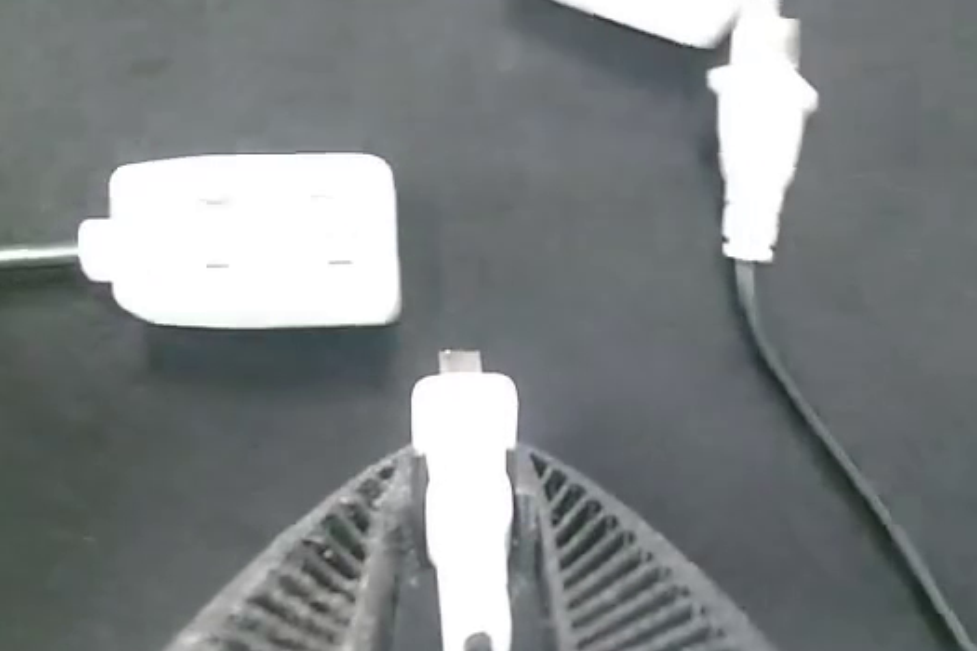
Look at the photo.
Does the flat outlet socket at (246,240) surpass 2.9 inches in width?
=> No.
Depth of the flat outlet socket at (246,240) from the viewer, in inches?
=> 6.1 inches.
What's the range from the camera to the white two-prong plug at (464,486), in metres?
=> 0.123 metres.
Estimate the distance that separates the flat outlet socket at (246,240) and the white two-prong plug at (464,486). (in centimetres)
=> 6.6 centimetres.
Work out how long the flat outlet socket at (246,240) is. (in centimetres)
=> 5.9 centimetres.
